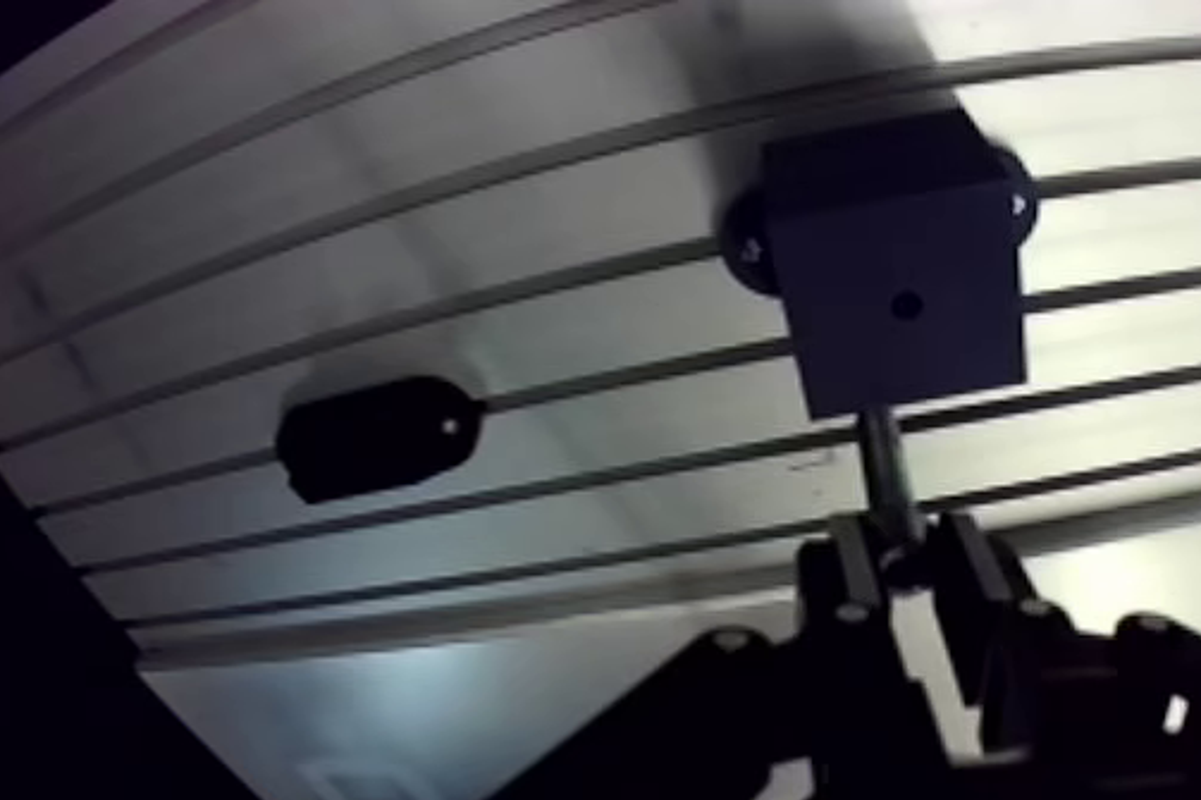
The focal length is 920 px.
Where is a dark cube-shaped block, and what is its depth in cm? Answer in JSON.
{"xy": [894, 247], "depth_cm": 26.4}
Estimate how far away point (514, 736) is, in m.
0.53
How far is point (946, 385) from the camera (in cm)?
29.6
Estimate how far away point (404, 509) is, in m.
0.43
